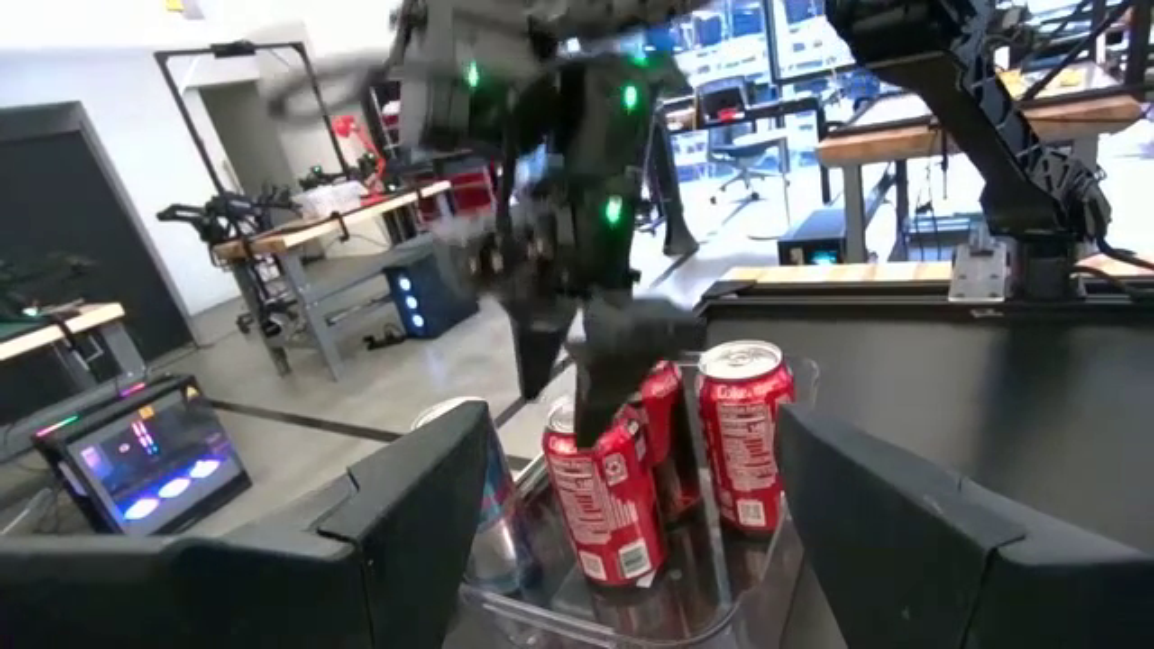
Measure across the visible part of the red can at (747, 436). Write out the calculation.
True size ≈ 12.8 cm
Opposite edges: (747, 341), (747, 530)
Size in pixels = 530 - 341 = 189 px
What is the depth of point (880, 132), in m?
1.772
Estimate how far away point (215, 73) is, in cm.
377.8
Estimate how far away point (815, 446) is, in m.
0.090
